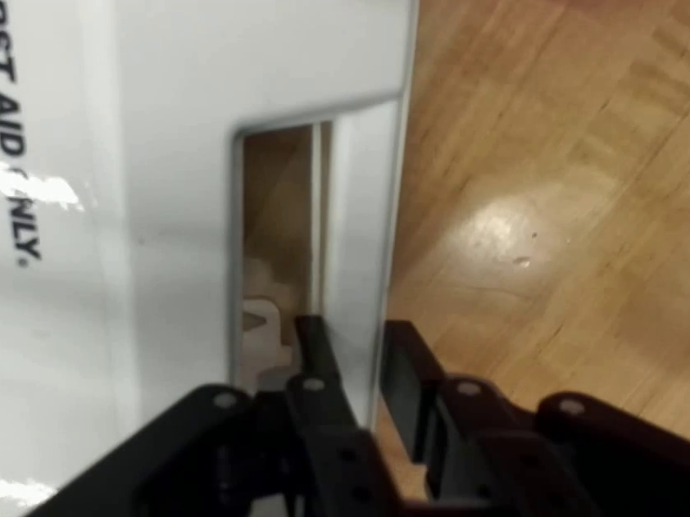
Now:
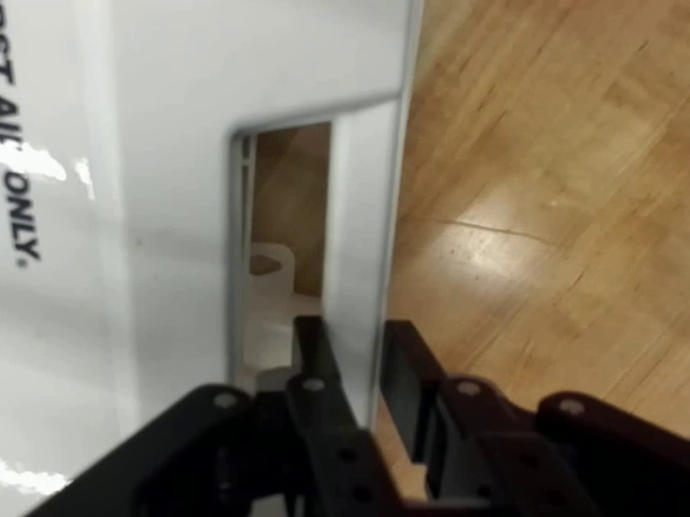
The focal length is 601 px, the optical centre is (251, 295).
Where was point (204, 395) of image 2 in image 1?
on the gripper
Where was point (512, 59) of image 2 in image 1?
[474, 126]
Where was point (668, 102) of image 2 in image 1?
[635, 157]
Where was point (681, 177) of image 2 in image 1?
[654, 228]
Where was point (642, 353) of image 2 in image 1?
[628, 398]
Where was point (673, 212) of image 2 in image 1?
[648, 262]
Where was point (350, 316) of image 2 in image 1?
moved
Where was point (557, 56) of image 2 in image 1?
[519, 120]
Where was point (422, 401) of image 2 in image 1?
on the gripper
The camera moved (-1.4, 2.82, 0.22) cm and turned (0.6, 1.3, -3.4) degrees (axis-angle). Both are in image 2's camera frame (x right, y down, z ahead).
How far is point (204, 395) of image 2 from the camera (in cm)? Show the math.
Match in image 1: it moves with the camera, so can't triangulate
Depth ≈ 11.9 cm
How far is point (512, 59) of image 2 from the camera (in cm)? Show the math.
Match in image 1: (474, 126)
Lens distortion: small
Corrected for the turn = (474, 126) rotated by (-0.6, -1.3, 3.4) degrees = (467, 147)
Parallax in y = 147 − 59 = 88 px
Pixels from centre = 147 − 295 = -148 px
Depth = (focal length × move down − pixels from centre × move ahead) ÷ parallax = (601 × 2.82 − (-148) × 0.22) ÷ 88 = (1694.82 − (-32.56)) ÷ 88 = 1727.38 ÷ 88 = 19.6 cm
